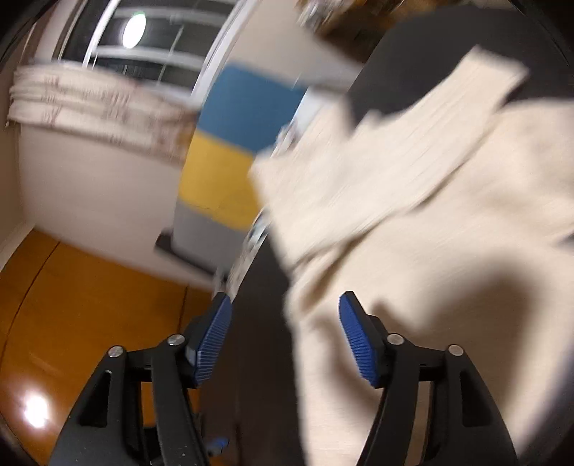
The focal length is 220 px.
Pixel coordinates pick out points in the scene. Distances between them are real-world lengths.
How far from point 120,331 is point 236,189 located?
1305 millimetres

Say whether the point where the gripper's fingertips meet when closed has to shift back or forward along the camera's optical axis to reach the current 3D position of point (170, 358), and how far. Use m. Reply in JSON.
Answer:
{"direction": "back", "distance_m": 0.067}

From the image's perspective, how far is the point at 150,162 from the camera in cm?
110.8

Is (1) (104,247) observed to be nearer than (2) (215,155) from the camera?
No

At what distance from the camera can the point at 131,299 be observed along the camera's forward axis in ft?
4.596

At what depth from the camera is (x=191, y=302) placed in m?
1.745

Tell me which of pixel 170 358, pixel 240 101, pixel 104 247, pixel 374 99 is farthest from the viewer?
pixel 104 247

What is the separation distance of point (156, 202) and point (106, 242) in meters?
0.657

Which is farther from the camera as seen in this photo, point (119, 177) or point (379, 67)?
point (119, 177)

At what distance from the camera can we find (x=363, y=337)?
0.271 ft

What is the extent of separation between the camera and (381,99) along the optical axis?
26.9cm

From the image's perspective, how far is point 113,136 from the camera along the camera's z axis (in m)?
0.851

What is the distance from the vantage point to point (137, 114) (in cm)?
83.0

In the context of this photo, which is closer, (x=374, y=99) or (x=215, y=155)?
(x=374, y=99)

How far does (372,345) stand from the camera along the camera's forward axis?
74 millimetres

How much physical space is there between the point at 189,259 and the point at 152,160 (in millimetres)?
667

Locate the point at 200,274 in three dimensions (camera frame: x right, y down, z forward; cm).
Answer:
(-53.6, 22.8, 135.1)

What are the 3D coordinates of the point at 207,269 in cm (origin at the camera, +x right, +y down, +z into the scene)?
(-47.7, 19.2, 132.6)

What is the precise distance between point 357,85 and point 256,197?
0.787m

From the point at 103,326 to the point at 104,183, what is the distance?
1.009m

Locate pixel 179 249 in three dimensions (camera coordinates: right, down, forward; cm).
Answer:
(-64.1, 6.4, 125.7)

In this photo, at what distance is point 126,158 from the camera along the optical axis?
3.470ft

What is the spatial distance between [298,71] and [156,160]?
38.53 inches

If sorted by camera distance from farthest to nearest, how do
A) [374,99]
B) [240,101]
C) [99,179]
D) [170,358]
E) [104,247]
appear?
[104,247] > [99,179] > [240,101] > [374,99] > [170,358]

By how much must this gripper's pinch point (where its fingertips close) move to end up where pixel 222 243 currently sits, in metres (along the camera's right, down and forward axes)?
(-0.342, -0.011, 1.088)

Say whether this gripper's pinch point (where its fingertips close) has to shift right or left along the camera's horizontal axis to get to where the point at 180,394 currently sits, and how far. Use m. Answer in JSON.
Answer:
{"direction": "left", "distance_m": 0.031}

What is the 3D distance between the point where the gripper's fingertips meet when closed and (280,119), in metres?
0.939
